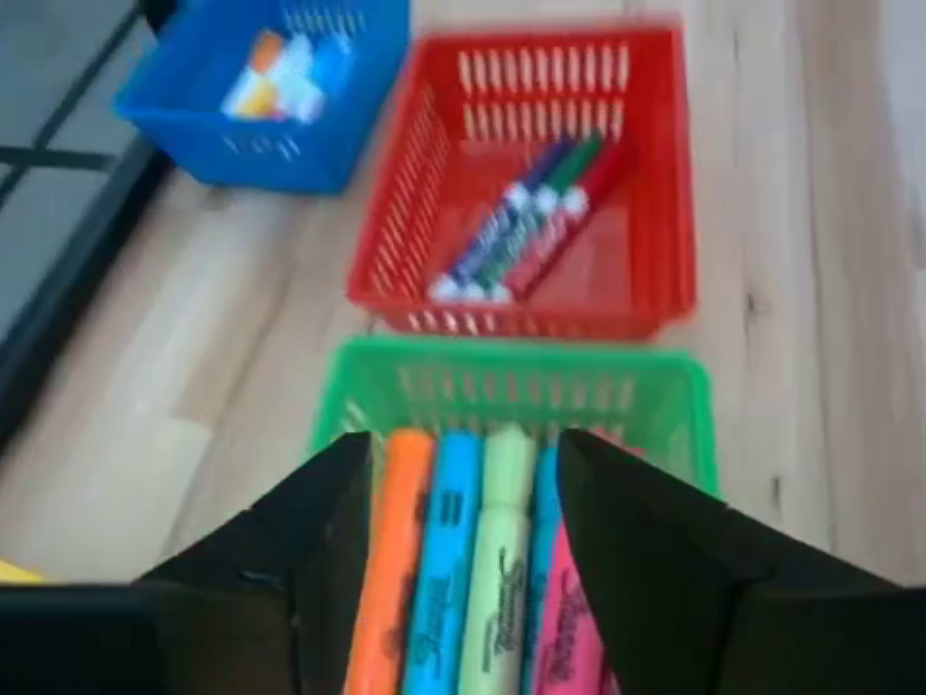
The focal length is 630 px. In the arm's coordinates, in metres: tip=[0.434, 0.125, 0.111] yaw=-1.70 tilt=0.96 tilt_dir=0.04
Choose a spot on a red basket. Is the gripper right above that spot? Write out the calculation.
Red basket: at (641, 290)
Going straight down, the gripper lands at: (522, 592)
Error right in the image ≈ 0.055 m
Error up in the image ≈ 0.110 m
Image right, in the arm's axes = (cos(yaw), sin(yaw)) = (cos(-1.70), sin(-1.70)) = (-0.129, -0.992)
Image up, in the arm's axes = (-sin(yaw), cos(yaw)) = (0.992, -0.129)
Move = error right × image right + error up × image up = 0.055 × (-0.129, -0.992) + 0.110 × (0.992, -0.129) = (0.102, -0.069) m
Target = tip + move = (0.434, 0.125) + (0.102, -0.069) = (0.536, 0.056) m
Length of the move = √(0.102² + (-0.069)²) = 0.123 m
Lined up (within 0.02 m)? 0.123 ≥ 0.02, so no
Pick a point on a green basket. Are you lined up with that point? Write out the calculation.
Green basket: at (373, 389)
Going straight down, the gripper lands at: (522, 592)
Error right in the image ≈ -0.042 m
Error up in the image ≈ 0.062 m
Image right, in the arm's axes = (cos(yaw), sin(yaw)) = (cos(-1.70), sin(-1.70)) = (-0.129, -0.992)
Image up, in the arm's axes = (-sin(yaw), cos(yaw)) = (0.992, -0.129)
Move = error right × image right + error up × image up = -0.042 × (-0.129, -0.992) + 0.062 × (0.992, -0.129) = (0.067, 0.034) m
Target = tip + move = (0.434, 0.125) + (0.067, 0.034) = (0.501, 0.159) m
Length of the move = √(0.067² + 0.034²) = 0.075 m
Lined up (within 0.02 m)? 0.075 ≥ 0.02, so no
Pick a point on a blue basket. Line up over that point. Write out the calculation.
Blue basket: at (276, 87)
Going straight down, the gripper lands at: (522, 592)
Error right in the image ≈ -0.110 m
Error up in the image ≈ 0.271 m
Image right, in the arm's axes = (cos(yaw), sin(yaw)) = (cos(-1.70), sin(-1.70)) = (-0.129, -0.992)
Image up, in the arm's axes = (-sin(yaw), cos(yaw)) = (0.992, -0.129)
Move = error right × image right + error up × image up = -0.110 × (-0.129, -0.992) + 0.271 × (0.992, -0.129) = (0.283, 0.074) m
Target = tip + move = (0.434, 0.125) + (0.283, 0.074) = (0.717, 0.199) m
Length of the move = √(0.283² + 0.074²) = 0.293 m
Lined up before the move (within 0.02 m)? 0.293 ≥ 0.02, so no
